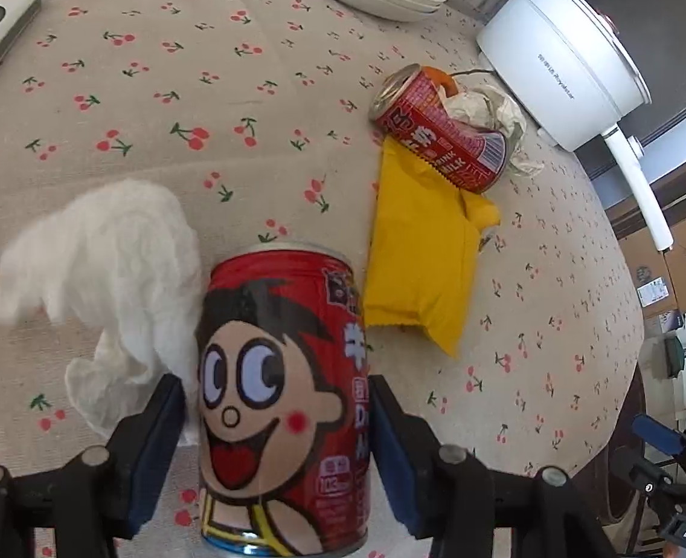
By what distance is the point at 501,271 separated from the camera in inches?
9.62

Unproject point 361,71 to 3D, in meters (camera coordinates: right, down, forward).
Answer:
(0.019, -0.151, 0.243)

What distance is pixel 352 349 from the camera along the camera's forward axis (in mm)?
100

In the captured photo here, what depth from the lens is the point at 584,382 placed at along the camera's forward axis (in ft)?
0.820

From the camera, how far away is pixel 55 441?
8.5cm

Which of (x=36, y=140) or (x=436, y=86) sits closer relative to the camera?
(x=36, y=140)

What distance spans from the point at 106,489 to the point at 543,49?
0.522 meters

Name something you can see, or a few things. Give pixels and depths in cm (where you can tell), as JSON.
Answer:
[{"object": "crumpled paper", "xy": [494, 110], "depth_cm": 25.6}, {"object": "white tissue", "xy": [113, 272]}, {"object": "yellow wrapper", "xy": [420, 260], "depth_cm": 17.9}, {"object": "red milk drink can", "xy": [281, 405], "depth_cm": 8.5}]

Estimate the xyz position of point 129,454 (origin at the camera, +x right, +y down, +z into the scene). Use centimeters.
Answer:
(-4.6, 3.9, 6.5)

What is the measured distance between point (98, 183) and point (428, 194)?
163mm

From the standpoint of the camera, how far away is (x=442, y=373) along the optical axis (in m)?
0.182

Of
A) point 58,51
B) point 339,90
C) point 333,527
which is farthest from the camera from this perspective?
point 339,90

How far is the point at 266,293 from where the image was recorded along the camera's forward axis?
95 millimetres

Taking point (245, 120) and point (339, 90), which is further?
point (339, 90)

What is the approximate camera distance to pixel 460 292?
0.589 feet

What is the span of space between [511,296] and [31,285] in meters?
0.267

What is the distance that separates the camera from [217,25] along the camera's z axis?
188 millimetres

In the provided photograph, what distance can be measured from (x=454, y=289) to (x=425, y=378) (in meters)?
0.045
